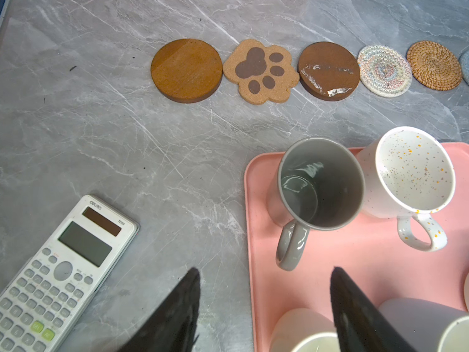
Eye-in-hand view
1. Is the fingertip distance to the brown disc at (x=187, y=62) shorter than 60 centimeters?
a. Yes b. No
a. Yes
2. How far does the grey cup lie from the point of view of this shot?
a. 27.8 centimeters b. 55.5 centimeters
a. 27.8 centimeters
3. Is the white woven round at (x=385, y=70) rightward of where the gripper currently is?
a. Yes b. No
a. Yes
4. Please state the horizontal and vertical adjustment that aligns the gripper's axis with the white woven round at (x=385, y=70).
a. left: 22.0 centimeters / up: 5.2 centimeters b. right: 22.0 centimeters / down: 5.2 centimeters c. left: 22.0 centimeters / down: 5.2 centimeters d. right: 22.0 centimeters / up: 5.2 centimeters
d. right: 22.0 centimeters / up: 5.2 centimeters
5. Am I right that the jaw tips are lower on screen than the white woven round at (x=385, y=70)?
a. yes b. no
a. yes
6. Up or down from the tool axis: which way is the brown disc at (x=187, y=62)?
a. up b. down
a. up
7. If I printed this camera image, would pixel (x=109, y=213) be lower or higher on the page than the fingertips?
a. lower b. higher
b. higher
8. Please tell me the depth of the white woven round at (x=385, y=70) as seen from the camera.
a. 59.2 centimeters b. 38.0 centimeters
b. 38.0 centimeters
